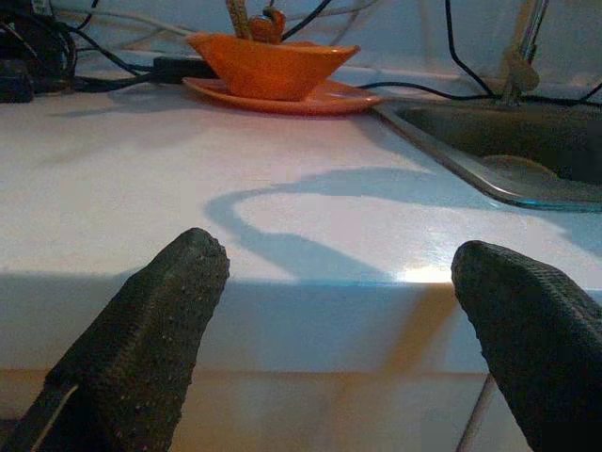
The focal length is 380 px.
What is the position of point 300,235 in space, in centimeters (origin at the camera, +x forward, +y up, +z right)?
(15.4, -0.2, -0.2)

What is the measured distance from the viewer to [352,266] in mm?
136

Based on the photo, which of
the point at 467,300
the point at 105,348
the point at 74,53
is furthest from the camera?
the point at 74,53

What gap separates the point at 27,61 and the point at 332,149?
1.256 feet

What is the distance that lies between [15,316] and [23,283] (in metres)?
0.012

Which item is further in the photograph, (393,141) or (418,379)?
(393,141)

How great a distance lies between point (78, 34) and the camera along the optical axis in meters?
0.525

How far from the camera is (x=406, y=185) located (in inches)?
8.80

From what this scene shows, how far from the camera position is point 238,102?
1.251ft

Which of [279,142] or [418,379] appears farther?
[279,142]

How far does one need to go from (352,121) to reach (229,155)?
6.97 inches

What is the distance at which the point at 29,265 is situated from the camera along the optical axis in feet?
0.415

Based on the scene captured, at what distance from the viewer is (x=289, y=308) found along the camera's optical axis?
0.127 m

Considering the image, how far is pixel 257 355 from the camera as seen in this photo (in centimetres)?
13.3

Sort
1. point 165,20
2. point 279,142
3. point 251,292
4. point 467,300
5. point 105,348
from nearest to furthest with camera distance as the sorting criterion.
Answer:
point 105,348
point 467,300
point 251,292
point 279,142
point 165,20

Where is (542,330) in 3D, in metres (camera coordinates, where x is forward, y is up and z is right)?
(0.067, -0.018, 0.043)

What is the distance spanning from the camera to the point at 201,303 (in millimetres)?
87

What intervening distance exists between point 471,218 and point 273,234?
0.101 m

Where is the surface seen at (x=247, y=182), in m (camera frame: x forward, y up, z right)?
(0.206, 0.026, -0.031)

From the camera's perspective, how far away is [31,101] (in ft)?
1.193

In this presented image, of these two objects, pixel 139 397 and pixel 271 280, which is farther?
pixel 271 280

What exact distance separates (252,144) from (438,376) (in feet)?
0.653

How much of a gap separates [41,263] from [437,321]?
0.454 ft
